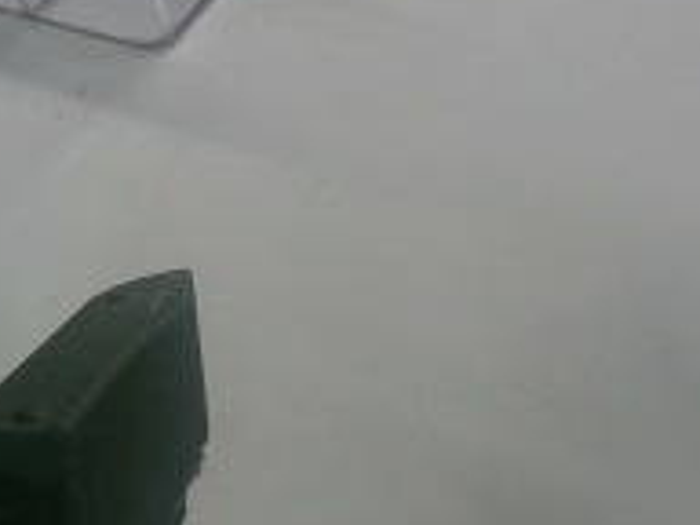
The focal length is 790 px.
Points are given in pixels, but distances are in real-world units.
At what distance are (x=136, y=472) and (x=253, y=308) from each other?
0.091 metres

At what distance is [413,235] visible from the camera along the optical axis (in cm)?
17.8

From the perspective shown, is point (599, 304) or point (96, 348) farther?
point (599, 304)

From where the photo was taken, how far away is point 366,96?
8.11 inches

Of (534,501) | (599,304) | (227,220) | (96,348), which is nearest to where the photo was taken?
(96,348)

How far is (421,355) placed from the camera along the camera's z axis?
0.524 ft

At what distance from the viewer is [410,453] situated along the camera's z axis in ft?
0.484

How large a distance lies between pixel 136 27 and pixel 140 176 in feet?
0.180

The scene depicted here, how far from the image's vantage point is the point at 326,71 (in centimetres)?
21.3

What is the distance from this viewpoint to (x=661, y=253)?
0.554 ft

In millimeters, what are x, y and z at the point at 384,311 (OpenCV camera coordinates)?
(8, 11, 167)

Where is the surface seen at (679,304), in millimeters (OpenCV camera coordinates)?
(70, 9, 161)

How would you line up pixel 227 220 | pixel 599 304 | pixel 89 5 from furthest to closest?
pixel 89 5 → pixel 227 220 → pixel 599 304

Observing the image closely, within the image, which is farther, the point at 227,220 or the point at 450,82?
the point at 450,82

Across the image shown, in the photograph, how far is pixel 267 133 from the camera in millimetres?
201

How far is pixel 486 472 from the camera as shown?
0.144 m

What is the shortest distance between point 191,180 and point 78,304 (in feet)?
0.131

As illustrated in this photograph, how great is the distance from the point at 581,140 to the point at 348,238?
0.205 ft

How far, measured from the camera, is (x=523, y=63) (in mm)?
208

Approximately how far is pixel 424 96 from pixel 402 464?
3.90 inches

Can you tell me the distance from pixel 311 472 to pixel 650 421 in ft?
0.215

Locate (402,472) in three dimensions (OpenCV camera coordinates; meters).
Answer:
(0.010, 0.039, 0.145)
